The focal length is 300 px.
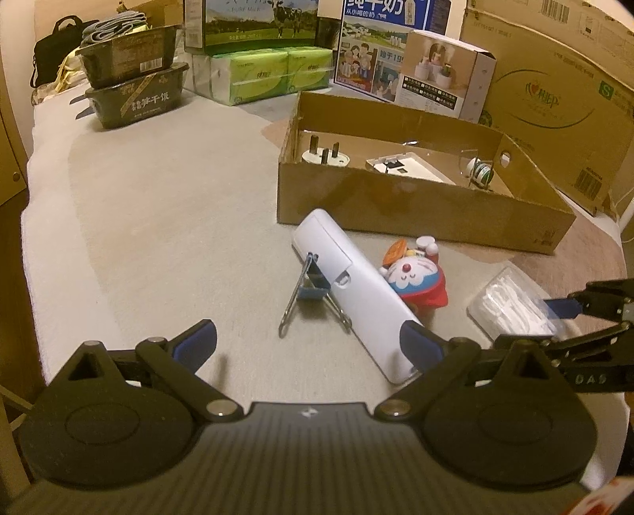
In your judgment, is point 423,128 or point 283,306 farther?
point 423,128

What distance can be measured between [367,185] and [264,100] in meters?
0.388

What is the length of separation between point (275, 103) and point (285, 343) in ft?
1.515

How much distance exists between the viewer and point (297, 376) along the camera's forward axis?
0.174 m

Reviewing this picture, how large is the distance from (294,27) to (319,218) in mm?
534

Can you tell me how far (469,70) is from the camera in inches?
13.83

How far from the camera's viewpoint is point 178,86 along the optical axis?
0.456 metres

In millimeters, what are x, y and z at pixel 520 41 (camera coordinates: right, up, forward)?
(388, 386, 329)

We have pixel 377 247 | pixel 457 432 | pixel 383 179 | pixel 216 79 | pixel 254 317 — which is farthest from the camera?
pixel 216 79

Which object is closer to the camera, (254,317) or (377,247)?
(254,317)

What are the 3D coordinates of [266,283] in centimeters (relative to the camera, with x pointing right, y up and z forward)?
(-3.3, -2.4, 22.2)

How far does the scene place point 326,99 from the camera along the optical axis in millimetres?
372

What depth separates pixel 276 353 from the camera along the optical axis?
0.602 ft

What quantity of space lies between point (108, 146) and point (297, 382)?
44.2 centimetres

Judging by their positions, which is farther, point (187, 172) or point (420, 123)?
point (420, 123)

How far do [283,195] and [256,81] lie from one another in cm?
35.4

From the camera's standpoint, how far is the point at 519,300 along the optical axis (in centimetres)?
19.6

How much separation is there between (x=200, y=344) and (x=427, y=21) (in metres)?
0.624

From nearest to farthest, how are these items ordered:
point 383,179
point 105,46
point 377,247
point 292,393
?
point 292,393 → point 383,179 → point 377,247 → point 105,46

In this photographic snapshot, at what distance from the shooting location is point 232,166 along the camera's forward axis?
33.4cm

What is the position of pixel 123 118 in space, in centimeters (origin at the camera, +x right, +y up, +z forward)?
(-33.4, 23.7, 41.3)

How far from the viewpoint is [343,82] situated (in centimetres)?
63.3

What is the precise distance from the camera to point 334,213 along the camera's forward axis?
256mm
